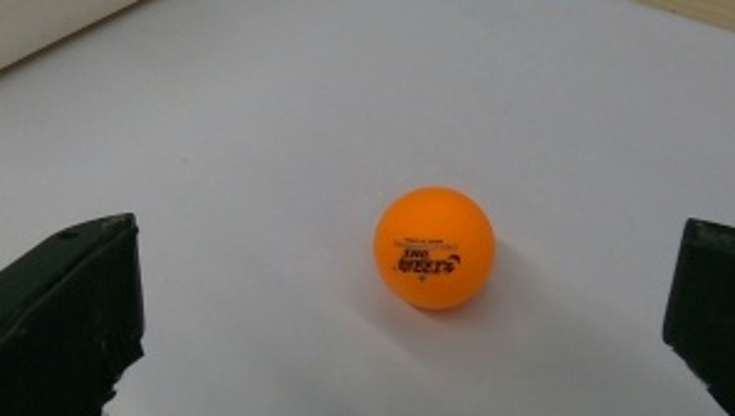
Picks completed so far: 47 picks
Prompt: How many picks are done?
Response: 47 picks have been completed so far.

Prompt: What distance is point x=275, y=397 from the camera at? Roughly is fine. Don't use digits.
Response: seven inches

Prompt: From the camera, how far is point x=617, y=303? Roughly is fine. Don't use digits.
Response: seven inches

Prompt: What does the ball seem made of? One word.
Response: Plastic

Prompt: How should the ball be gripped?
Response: Gently, from both sides

Prompt: Could you work out the distance between point x=275, y=397 and point x=622, y=345? Roughly is fine. Don't use digits.
Response: four inches

Prompt: Do you think the orange ball at x=434, y=248 or point x=545, y=236 is closer to the camera?
Response: the orange ball at x=434, y=248

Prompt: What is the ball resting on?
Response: A pale, flat surface

